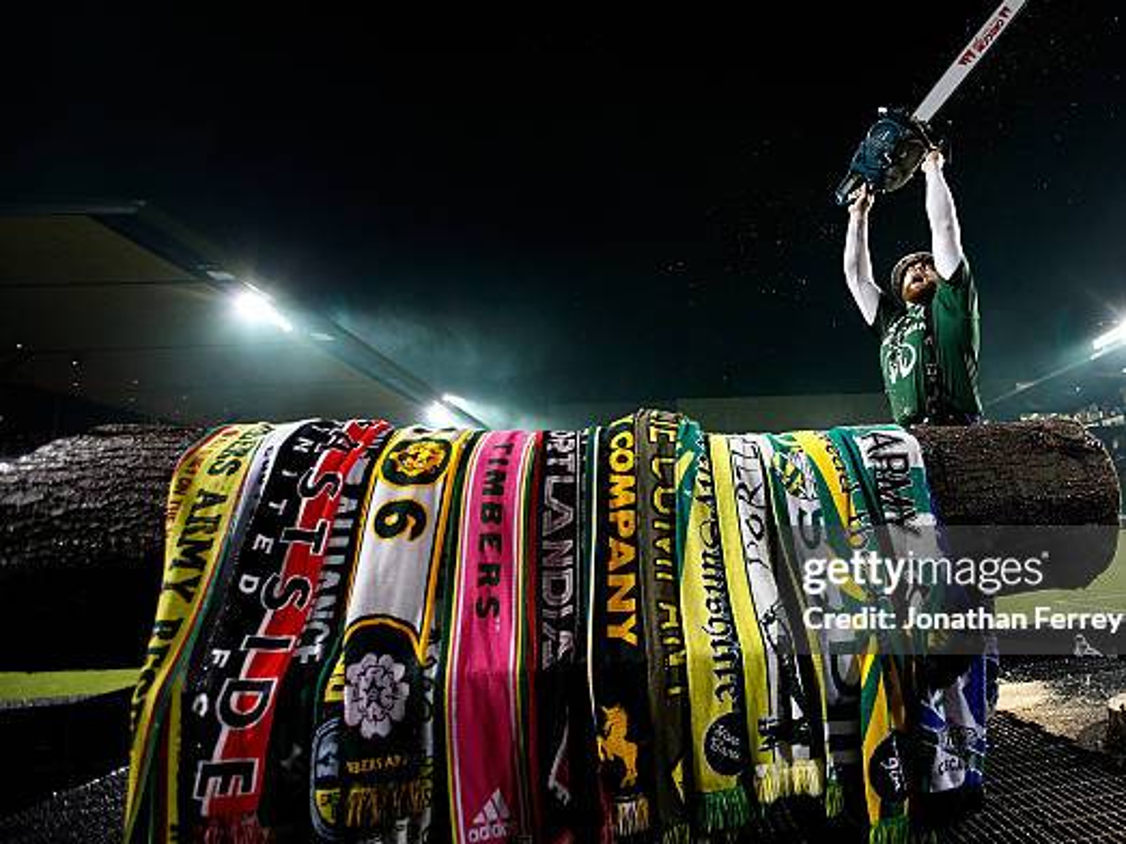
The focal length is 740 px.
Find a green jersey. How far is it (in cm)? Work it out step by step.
Location: (933, 354)
Edges: (924, 420), (961, 261)
Span in pixels = √((961 - 924)² + (420 - 261)²) = 163 px
Real span ≈ 63.6 cm
Depth = focal length · real span / span in pixels = 740 · 63.6 / 163 = 288.7 cm
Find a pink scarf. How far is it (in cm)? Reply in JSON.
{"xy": [489, 649], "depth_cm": 125.3}
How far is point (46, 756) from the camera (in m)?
2.43
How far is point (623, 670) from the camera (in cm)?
123.6
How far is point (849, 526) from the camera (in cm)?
141.4
